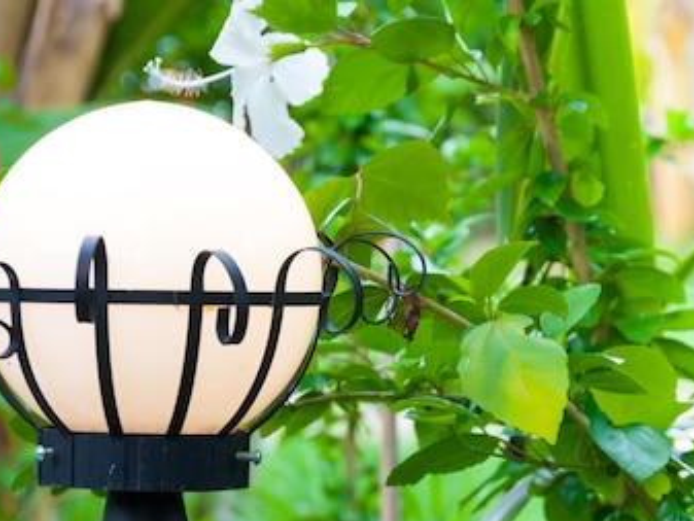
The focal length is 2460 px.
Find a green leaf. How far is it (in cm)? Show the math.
Pixel: (515, 375)
Opposite edges: (468, 330), (561, 421)
Size in the image = √((561 - 468)² + (421 - 330)²) = 130 px
Physical size ≈ 7.2 cm
Distance from the camera = focal length × physical size / size in the image = 2460 × 7.2 / 130 = 136.2 cm
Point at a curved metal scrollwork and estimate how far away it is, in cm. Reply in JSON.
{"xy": [192, 295], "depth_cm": 138.0}
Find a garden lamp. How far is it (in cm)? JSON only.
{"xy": [145, 353], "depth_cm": 139.4}
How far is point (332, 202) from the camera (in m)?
1.544
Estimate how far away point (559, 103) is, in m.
1.658
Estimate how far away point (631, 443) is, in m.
1.532
